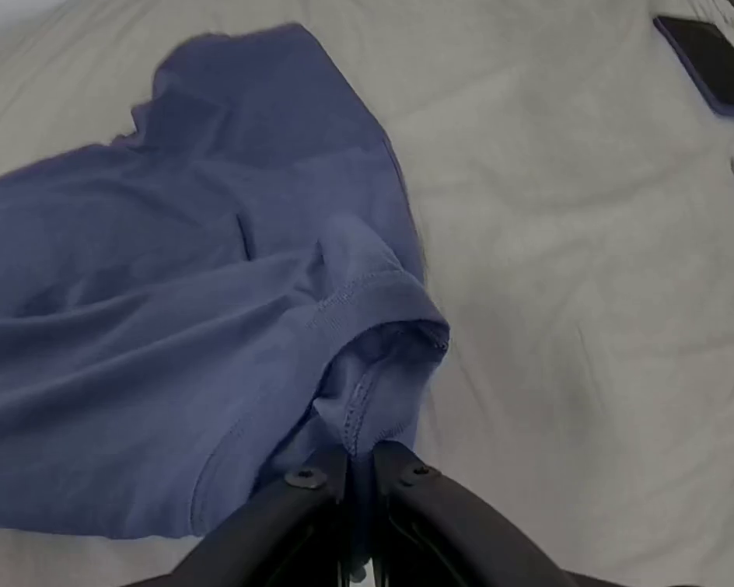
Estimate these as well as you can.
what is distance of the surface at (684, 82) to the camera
28.3 centimetres
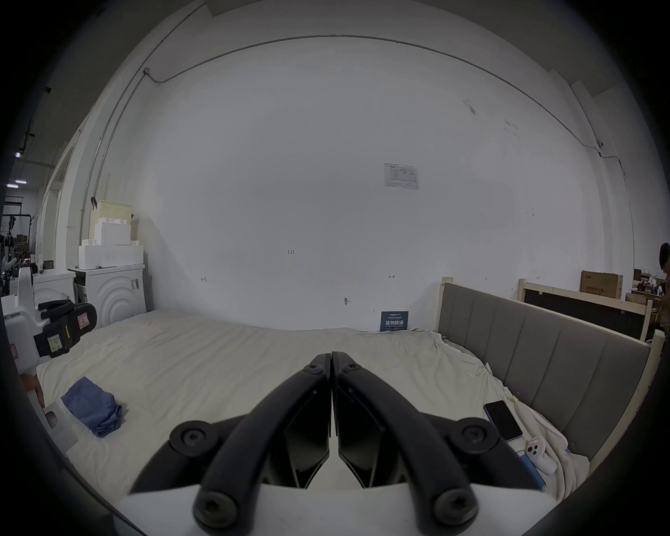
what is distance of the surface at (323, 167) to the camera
113.1 centimetres
